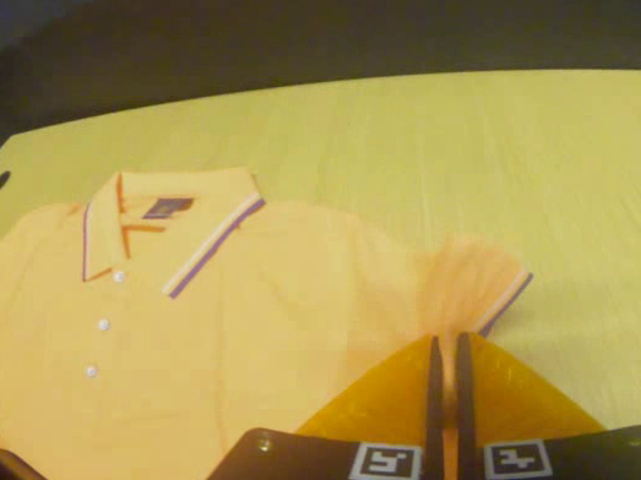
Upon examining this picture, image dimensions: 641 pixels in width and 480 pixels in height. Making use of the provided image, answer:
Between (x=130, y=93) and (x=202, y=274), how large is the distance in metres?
0.34

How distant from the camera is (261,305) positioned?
231 mm

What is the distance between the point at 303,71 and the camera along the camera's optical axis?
383 mm

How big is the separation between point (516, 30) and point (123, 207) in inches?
16.25

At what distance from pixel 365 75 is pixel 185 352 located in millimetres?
337

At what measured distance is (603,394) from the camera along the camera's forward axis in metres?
0.14

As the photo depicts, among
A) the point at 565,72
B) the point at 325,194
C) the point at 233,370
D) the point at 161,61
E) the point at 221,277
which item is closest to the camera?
the point at 233,370

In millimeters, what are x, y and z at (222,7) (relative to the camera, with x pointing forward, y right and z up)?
(320, -118, 245)

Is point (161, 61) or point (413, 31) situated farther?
point (161, 61)

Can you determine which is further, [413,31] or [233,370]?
[413,31]

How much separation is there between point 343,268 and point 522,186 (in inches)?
5.40

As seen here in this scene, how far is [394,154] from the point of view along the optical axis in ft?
0.97

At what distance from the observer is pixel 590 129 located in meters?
0.26

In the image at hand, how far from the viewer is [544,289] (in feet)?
0.62

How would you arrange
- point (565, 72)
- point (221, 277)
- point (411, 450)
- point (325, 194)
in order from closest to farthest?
1. point (411, 450)
2. point (221, 277)
3. point (325, 194)
4. point (565, 72)

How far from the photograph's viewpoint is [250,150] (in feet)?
1.13

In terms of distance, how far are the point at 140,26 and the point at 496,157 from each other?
0.40 metres

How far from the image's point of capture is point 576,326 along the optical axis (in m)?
0.17

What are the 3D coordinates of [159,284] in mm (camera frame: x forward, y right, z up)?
(256, -113, -38)

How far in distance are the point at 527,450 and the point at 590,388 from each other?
0.12 meters

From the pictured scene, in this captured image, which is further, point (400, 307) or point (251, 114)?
point (251, 114)

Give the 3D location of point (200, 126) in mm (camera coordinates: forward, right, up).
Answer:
(392, -135, 127)

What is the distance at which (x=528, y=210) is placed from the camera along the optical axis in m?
0.23
